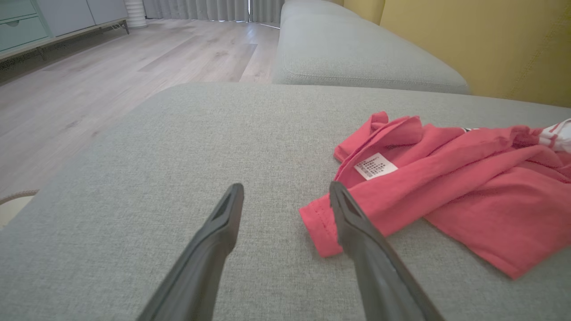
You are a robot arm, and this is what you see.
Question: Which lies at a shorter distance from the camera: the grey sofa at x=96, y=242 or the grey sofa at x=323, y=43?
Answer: the grey sofa at x=96, y=242

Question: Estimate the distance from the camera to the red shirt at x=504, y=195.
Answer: 15.5 centimetres

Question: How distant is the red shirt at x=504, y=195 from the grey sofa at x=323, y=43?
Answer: 69.9 centimetres

